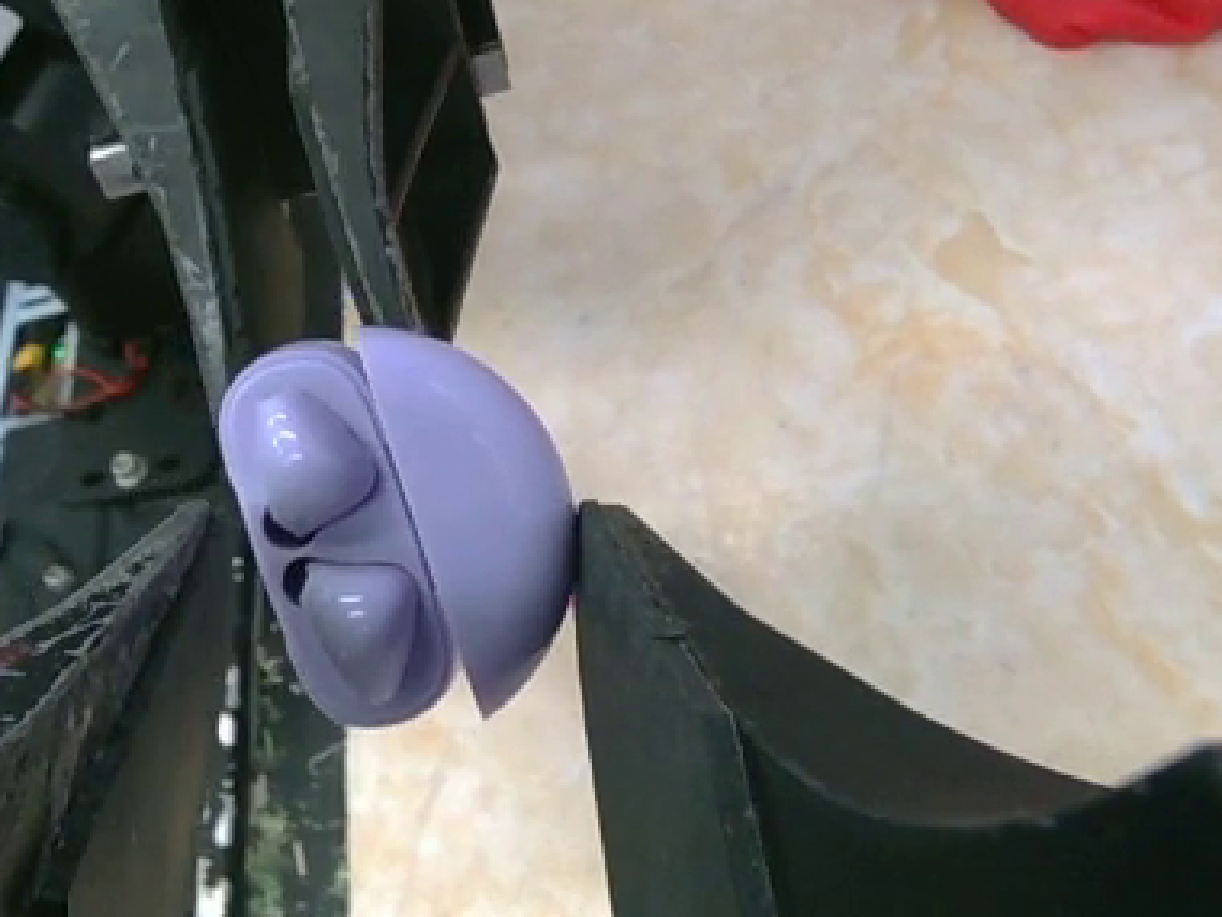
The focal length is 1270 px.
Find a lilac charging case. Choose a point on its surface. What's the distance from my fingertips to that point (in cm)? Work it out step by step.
Where the fingertips would meet: pixel (405, 532), depth ≈ 14.9 cm
Lilac charging case: pixel (406, 497), depth ≈ 14.5 cm
Forward = object depth - fingertip depth = 14.5 - 14.9 = -0.4 cm
Right of the fingertips ≈ 0.0 cm
Down from the fingertips ≈ -0.4 cm
Distance = √(forward² + right² + down²) = √((-0.4)² + 0.0² + (-0.4)²) = 0.6 cm
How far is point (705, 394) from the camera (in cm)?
45.4
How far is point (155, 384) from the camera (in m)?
0.52
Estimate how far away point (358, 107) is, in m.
0.17
